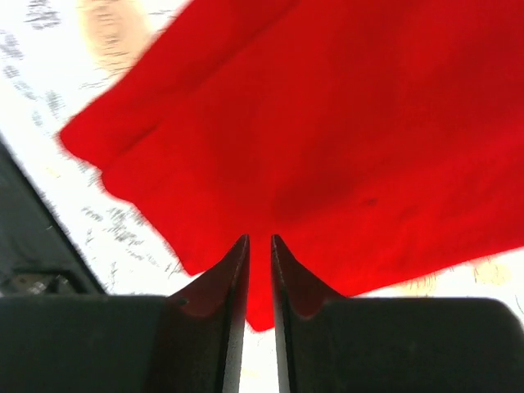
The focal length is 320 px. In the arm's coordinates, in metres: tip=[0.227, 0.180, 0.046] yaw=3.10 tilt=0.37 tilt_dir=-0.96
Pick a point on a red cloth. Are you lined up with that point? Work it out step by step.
Red cloth: at (359, 134)
Going straight down, the gripper lands at: (274, 202)
Gap right in the picture ≈ 0.039 m
Gap up in the picture ≈ 0.044 m
Picture right, in the arm's axes = (cos(yaw), sin(yaw)) = (cos(3.10), sin(3.10)) = (-0.999, 0.042)
Picture up, in the arm's axes = (-sin(yaw), cos(yaw)) = (-0.042, -0.999)
Move = gap right × picture right + gap up × picture up = 0.039 × (-0.999, 0.042) + 0.044 × (-0.042, -0.999) = (-0.041, -0.042) m
Target = tip + move = (0.227, 0.180) + (-0.041, -0.042) = (0.186, 0.138) m
Distance to move = √((-0.041)² + (-0.042)²) = 0.059 m
Lined up (within 0.02 m)? 0.059 ≥ 0.02, so no
